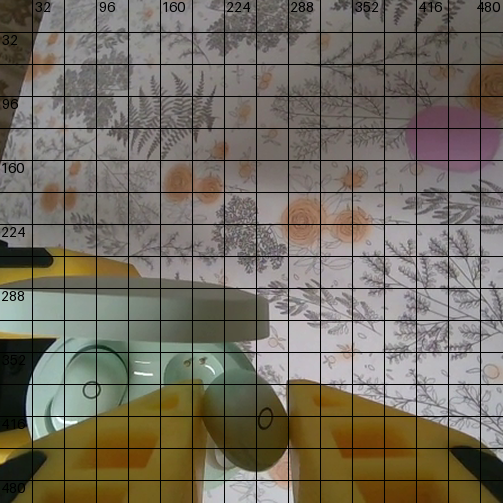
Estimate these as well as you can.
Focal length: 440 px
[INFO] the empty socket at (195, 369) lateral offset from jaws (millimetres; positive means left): 12
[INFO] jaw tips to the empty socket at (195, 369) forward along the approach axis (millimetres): 14
